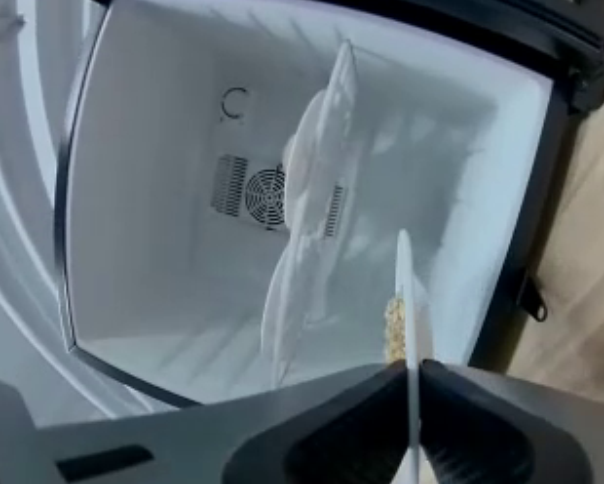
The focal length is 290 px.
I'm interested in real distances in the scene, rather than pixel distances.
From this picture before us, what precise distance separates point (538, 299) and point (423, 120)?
293 millimetres

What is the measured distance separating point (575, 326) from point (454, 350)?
0.118m

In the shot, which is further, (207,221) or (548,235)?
(207,221)

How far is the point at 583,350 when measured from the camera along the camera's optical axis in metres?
0.134

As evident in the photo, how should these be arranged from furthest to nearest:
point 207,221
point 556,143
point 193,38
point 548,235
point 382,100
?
point 207,221 > point 382,100 > point 193,38 > point 548,235 > point 556,143

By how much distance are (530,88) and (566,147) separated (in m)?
0.070

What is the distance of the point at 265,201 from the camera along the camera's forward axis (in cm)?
44.4

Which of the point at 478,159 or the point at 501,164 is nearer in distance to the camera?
the point at 501,164

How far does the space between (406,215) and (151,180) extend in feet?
1.147

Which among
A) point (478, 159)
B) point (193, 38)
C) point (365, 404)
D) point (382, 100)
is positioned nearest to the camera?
point (365, 404)

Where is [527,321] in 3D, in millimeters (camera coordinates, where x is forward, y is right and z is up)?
(203, 189, -76)

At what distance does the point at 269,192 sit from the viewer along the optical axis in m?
0.438

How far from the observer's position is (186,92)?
0.388 m

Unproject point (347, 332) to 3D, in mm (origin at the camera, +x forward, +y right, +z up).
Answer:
(447, 64, -139)

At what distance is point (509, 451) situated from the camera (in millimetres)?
52

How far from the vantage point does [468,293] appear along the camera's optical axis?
0.241m

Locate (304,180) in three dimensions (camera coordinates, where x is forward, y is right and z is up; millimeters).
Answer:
(257, 1, 52)

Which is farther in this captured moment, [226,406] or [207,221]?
[207,221]

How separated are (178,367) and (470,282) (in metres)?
0.326

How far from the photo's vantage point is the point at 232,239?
0.484 m

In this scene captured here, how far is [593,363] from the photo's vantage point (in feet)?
0.401

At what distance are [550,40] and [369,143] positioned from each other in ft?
0.934

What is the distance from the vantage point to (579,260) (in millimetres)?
154
